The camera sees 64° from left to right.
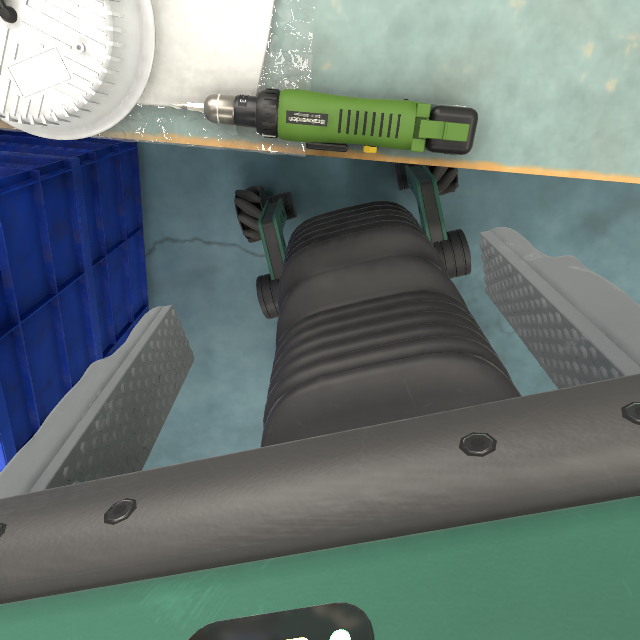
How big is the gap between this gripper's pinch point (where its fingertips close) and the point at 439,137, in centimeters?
23.7

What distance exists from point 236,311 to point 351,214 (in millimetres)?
593

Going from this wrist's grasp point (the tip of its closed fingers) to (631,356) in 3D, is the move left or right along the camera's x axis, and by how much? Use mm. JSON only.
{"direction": "right", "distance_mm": 53}

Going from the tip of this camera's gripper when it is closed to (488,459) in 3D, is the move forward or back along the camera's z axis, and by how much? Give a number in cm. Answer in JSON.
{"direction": "back", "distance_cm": 12.2}

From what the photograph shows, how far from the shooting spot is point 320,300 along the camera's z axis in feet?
2.268

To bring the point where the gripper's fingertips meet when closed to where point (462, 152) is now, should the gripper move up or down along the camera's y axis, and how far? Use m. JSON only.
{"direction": "up", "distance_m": 0.116}

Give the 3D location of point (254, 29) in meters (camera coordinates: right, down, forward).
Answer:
(-0.048, -0.211, 0.372)

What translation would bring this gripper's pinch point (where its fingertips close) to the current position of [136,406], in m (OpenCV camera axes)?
(-0.055, 0.032, -0.041)

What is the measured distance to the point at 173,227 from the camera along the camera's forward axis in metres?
1.224

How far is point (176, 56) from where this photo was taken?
1.249 ft

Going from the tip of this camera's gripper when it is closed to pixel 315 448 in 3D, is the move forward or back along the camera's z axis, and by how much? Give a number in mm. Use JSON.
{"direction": "back", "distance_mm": 111}

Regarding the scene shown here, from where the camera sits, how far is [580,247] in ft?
3.987

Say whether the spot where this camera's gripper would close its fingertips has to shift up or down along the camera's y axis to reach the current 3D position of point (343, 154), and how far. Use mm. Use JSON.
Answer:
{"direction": "up", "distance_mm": 126}

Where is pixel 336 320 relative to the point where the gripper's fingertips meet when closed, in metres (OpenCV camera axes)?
(0.017, 0.008, 0.450)

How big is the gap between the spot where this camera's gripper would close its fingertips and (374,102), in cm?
23.9

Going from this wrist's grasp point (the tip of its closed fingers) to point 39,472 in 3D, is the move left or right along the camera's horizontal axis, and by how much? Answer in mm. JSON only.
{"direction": "left", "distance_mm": 61}

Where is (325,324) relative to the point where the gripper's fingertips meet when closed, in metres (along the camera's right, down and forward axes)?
(0.004, 0.013, 0.450)

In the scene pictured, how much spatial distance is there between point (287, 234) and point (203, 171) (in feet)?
0.780

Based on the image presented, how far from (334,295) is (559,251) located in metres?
0.778

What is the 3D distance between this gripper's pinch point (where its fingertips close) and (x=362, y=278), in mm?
503
